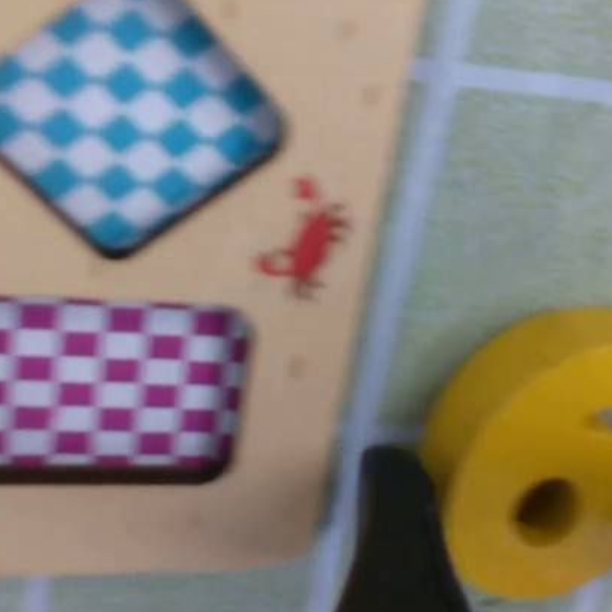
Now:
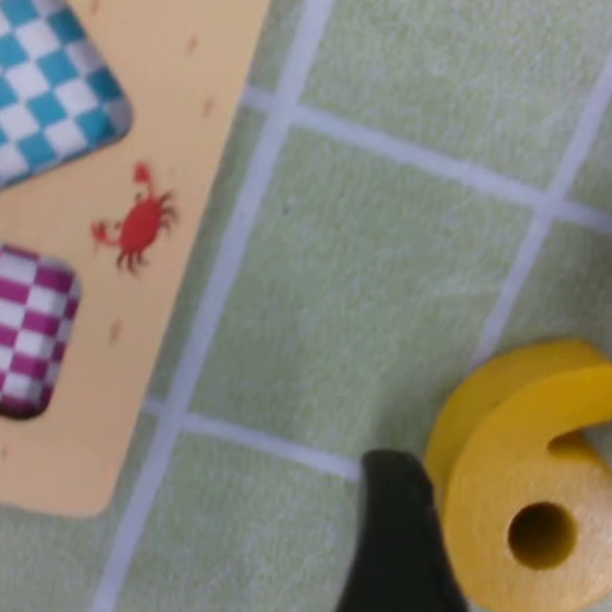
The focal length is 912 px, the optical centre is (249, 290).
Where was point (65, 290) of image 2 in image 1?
[225, 333]
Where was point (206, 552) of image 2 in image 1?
hidden
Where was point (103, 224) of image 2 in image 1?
[265, 254]
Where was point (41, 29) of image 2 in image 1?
[161, 47]
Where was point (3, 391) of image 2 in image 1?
[175, 454]
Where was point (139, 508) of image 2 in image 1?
[338, 532]
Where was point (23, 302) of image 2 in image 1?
[179, 356]
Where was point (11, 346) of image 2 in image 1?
[175, 405]
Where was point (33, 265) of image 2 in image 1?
[187, 314]
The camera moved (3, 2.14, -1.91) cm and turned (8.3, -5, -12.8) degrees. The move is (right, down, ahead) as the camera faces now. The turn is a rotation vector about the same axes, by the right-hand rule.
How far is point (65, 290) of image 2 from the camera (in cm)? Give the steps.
Same point in image 1: (225, 333)
Lens distortion: small
With the camera's turn undone = (225, 333) rotated by (-8.3, 5, 12.8) degrees = (280, 469)
Disparity in x = 280 - 65 = 215 px
Pixels from centre = 280 - 249 = 31 px
Depth = (focal length * move right - pixels from centre * move ahead) / disparity = (912 * 3 - 31 * (-1.91)) / 215 = (2736 - (-59.21)) / 215 = 2795.21 / 215 = 13.0 cm
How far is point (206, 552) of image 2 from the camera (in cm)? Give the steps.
Same point in image 1: hidden, so can't triangulate
Estimated depth: about 14.1 cm
